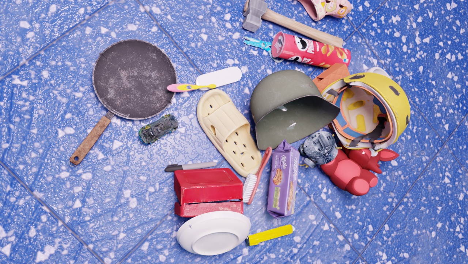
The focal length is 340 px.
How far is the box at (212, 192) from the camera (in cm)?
82.8
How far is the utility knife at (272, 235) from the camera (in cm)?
92.6
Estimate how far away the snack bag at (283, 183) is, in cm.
91.0
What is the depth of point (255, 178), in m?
0.869
